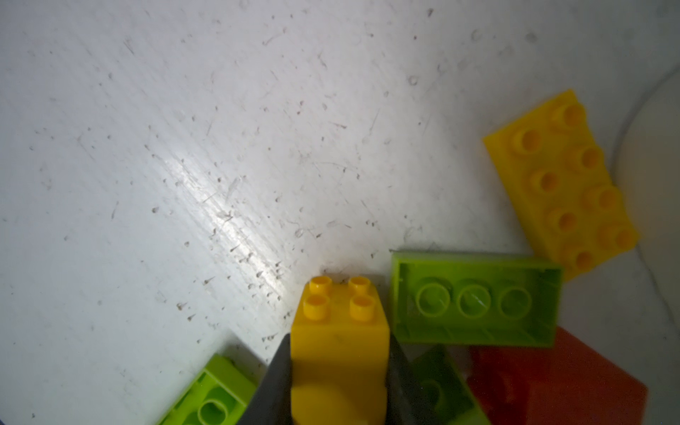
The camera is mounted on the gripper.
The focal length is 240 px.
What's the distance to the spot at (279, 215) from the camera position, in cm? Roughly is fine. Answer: 10
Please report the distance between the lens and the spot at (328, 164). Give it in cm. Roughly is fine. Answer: 10
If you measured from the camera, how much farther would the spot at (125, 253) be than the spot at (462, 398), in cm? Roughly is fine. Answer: 2
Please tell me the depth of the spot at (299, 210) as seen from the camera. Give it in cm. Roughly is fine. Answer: 10
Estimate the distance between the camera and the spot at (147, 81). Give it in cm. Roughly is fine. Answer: 10
